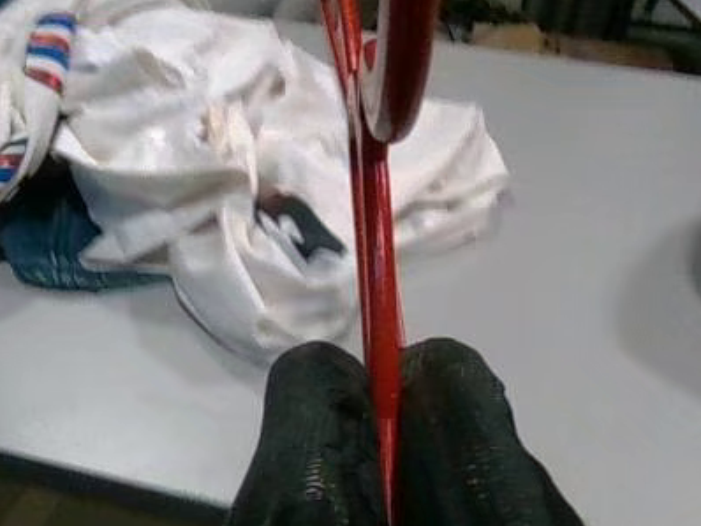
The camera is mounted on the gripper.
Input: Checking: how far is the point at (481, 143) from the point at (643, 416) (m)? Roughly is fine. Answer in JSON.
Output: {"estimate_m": 0.22}
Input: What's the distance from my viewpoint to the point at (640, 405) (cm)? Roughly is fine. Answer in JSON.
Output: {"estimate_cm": 30}
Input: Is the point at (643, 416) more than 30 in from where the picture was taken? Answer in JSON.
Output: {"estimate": false}
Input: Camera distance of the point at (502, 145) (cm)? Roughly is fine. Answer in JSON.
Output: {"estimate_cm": 55}
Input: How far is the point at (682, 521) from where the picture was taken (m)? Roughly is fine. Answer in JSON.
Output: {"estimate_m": 0.25}
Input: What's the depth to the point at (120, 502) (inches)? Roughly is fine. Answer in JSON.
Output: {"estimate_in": 9}
